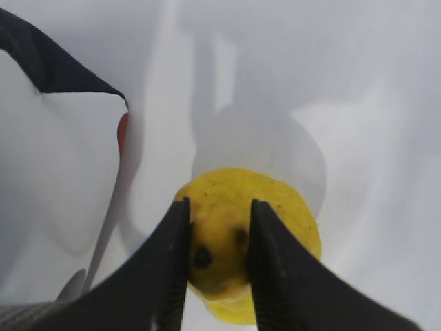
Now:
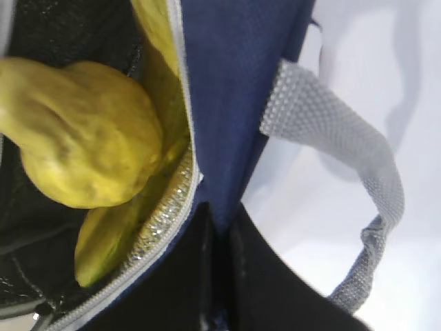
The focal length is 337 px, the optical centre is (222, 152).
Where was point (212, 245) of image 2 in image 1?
on the gripper
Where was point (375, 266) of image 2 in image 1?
out of view
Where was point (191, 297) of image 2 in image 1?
on the gripper
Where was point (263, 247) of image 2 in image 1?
on the gripper
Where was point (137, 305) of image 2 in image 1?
on the gripper
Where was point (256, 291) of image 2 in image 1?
on the gripper
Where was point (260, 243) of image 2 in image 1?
on the gripper
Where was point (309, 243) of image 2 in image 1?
out of view
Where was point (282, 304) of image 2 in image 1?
on the gripper
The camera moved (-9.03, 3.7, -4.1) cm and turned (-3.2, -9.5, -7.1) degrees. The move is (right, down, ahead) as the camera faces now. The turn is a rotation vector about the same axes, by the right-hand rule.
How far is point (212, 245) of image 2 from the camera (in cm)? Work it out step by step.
Same point in image 1: it moves with the camera, so can't triangulate
Depth by eye ≈ 9.1 cm
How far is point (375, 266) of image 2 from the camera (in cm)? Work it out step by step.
Same point in image 1: out of view, so can't triangulate
Depth by eye ≈ 24.6 cm
